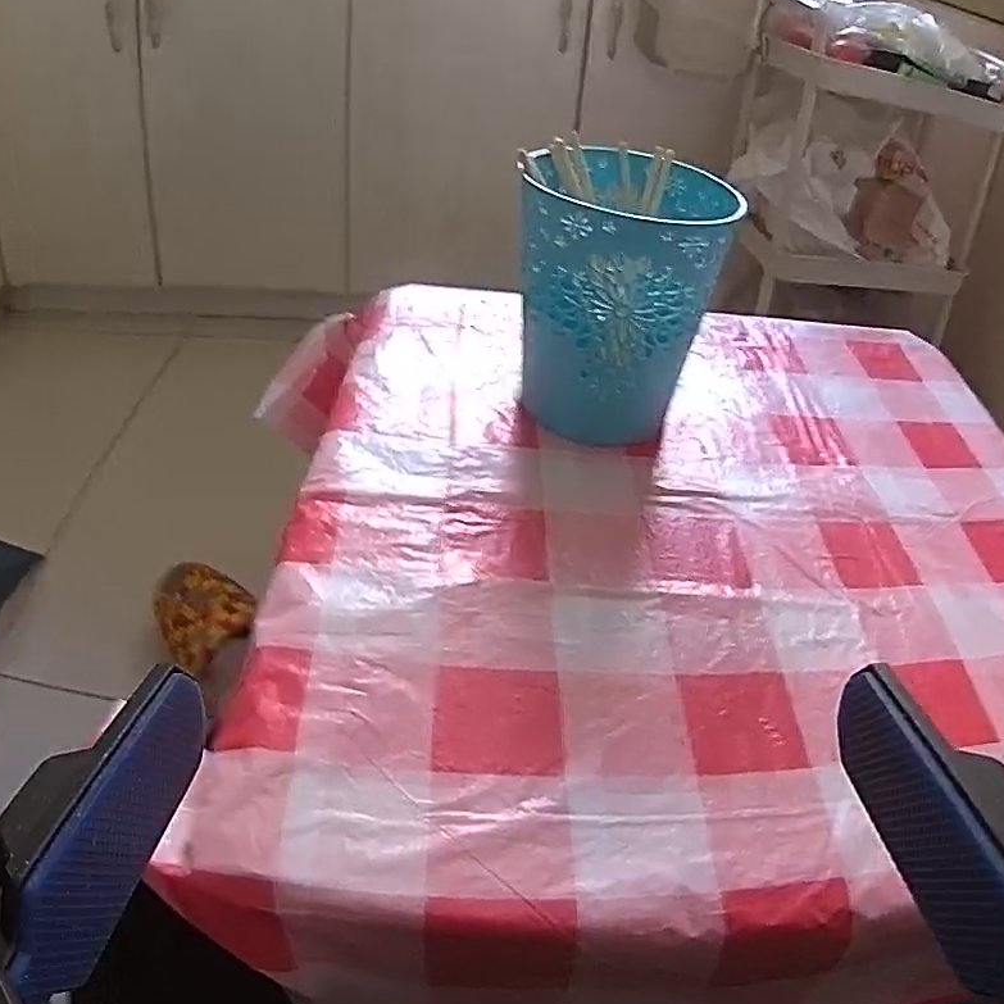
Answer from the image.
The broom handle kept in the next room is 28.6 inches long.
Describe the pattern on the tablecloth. Red and white checks
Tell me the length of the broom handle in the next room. The broom handle is 28.6 inches long.
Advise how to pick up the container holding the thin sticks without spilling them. Grip its sides, keep upright
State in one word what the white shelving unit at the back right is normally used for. Storage
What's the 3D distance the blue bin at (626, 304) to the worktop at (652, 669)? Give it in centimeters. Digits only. 20
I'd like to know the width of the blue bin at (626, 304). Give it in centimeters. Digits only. 11
